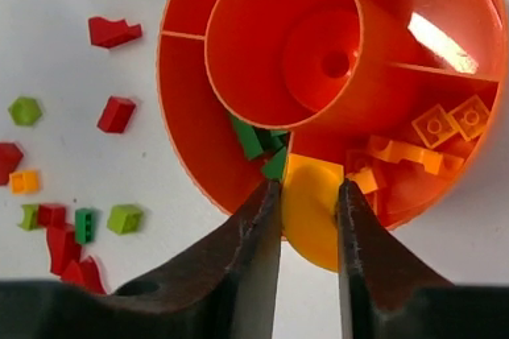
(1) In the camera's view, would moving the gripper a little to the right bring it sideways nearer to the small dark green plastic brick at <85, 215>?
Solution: No
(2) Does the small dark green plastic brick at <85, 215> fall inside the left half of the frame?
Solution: Yes
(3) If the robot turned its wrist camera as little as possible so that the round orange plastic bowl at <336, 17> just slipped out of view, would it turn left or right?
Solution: Left
